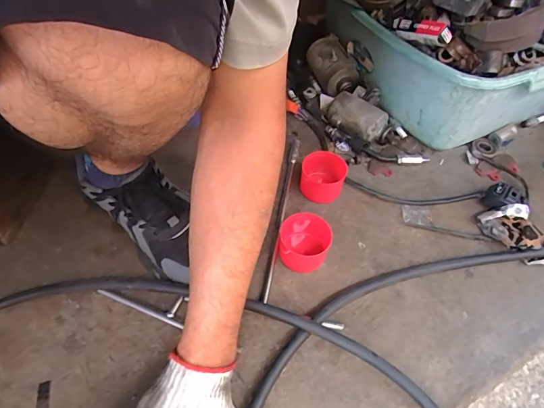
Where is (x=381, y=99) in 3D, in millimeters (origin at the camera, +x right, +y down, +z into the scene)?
(196, -187, 679)

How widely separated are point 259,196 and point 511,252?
1.332 ft

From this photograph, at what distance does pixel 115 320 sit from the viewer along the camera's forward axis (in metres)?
0.462

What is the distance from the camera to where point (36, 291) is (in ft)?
1.543

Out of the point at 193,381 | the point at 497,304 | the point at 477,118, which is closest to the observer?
the point at 193,381

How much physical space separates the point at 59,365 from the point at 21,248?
0.188 meters

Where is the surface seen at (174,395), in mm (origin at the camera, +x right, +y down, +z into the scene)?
(-84, 166, 328)

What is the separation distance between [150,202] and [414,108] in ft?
1.470

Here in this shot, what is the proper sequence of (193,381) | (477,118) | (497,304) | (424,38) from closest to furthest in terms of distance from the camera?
(193,381), (497,304), (424,38), (477,118)

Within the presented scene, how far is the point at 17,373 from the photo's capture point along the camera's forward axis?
1.386 ft

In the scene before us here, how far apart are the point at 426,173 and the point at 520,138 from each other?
0.225m

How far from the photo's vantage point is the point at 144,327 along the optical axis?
17.93 inches

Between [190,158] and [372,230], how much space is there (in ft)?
1.057

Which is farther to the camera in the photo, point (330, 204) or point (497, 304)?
point (330, 204)

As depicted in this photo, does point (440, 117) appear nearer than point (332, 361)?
No

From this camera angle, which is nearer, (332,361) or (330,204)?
(332,361)

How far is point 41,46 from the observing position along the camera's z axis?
0.146m

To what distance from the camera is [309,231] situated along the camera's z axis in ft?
1.730

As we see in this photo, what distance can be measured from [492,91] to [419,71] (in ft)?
0.346

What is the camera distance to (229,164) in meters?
0.342

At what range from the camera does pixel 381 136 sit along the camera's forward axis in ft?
2.094

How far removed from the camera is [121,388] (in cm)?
41.5

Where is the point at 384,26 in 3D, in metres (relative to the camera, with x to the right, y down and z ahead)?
(0.180, -0.284, 0.604)
